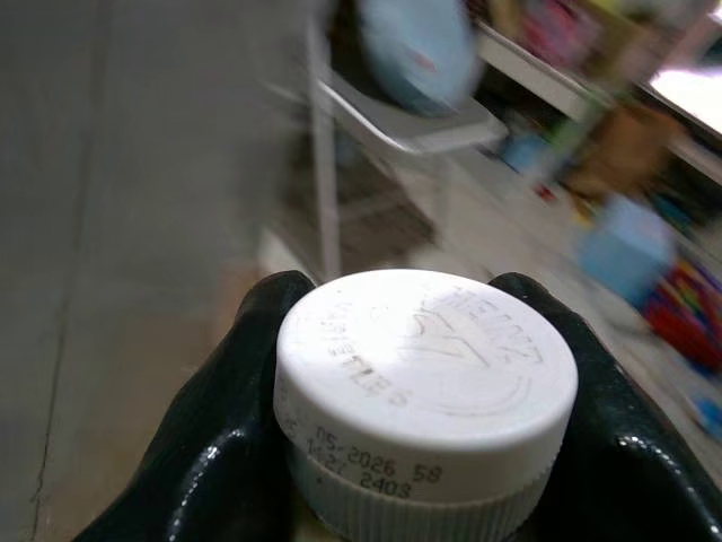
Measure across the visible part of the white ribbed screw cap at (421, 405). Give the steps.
True span ≈ 3.8 cm
Endpoints: (273, 405), (573, 405)
Span in the image = 573 - 273 = 300 px
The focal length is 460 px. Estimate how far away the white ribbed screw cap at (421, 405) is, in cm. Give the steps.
Distance from the camera = focal length × true span / span in the image = 460 × 3.8 / 300 = 5.8 cm
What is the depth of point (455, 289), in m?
0.072
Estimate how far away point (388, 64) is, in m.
0.863
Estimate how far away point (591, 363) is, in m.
0.064
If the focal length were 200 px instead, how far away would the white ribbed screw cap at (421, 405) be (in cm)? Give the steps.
Distance from the camera = focal length × true span / span in the image = 200 × 3.8 / 300 = 2.5 cm
